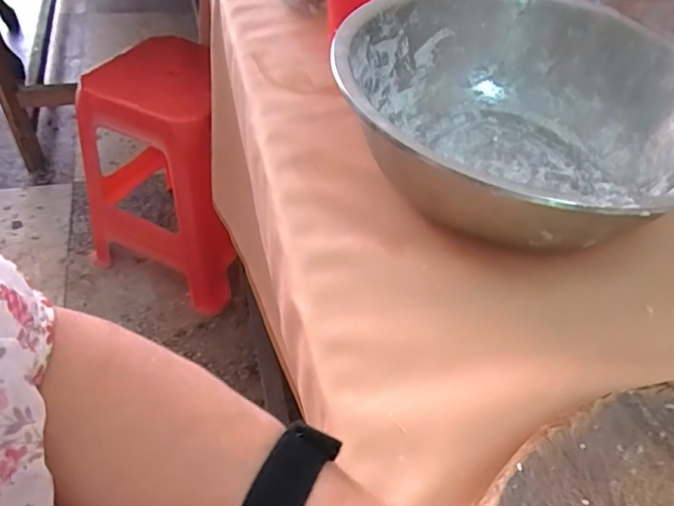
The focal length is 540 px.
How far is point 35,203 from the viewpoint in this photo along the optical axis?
1.449m

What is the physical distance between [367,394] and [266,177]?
0.242 metres

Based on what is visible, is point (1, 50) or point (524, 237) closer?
point (524, 237)

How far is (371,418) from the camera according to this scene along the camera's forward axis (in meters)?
0.336

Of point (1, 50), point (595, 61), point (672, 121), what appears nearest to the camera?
point (672, 121)

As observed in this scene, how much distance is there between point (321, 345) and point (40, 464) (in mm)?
221

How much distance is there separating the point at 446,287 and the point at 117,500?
0.284 meters

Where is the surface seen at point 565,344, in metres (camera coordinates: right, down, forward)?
(0.167, 0.067, 0.392)

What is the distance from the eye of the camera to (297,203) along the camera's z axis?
0.475 metres

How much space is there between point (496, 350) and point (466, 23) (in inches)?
14.79

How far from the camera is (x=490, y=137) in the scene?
569 mm

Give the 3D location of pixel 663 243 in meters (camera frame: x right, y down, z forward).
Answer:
(0.281, -0.008, 0.463)

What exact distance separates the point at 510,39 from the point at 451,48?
0.208ft

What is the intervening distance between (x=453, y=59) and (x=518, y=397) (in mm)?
395

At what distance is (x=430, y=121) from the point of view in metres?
0.581

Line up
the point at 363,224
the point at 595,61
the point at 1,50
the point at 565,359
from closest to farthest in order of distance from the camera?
1. the point at 565,359
2. the point at 363,224
3. the point at 595,61
4. the point at 1,50

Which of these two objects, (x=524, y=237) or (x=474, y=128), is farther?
(x=474, y=128)

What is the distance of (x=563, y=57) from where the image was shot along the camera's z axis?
1.930 feet

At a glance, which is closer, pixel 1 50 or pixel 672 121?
pixel 672 121

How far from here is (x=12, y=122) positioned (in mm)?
1422

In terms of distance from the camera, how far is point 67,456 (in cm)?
19.5

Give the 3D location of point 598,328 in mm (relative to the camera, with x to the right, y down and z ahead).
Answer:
(197, 57, 404)

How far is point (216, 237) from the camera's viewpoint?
1.182 metres
